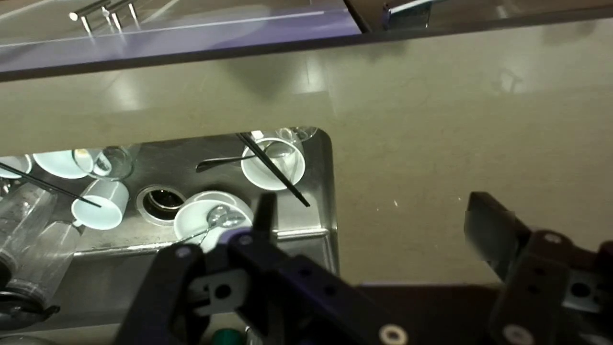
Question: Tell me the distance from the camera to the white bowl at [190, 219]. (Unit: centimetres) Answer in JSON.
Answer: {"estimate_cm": 73.6}

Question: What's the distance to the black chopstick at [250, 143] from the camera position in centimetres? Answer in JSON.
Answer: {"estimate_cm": 57.4}

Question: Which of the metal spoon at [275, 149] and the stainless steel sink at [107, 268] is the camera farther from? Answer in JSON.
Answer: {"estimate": "stainless steel sink"}

